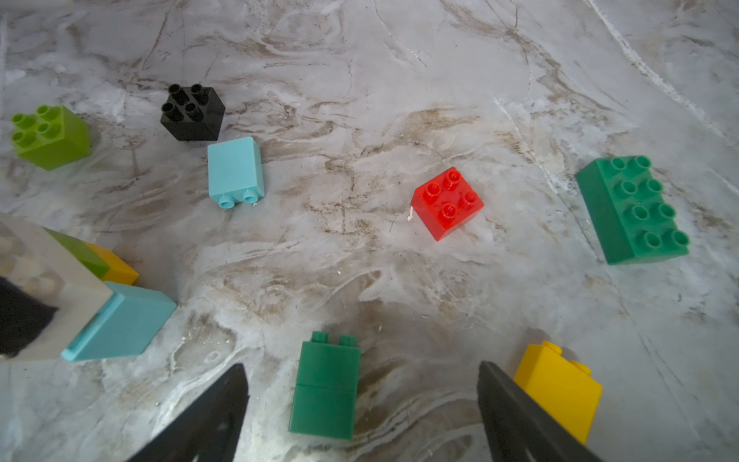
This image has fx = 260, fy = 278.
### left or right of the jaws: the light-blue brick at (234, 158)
left

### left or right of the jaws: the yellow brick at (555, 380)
right

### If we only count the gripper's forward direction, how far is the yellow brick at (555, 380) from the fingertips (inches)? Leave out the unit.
1.0

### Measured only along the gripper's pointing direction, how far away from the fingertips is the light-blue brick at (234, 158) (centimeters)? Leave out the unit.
11.6

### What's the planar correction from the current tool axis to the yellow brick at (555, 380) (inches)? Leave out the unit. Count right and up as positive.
(3.8, -1.4)

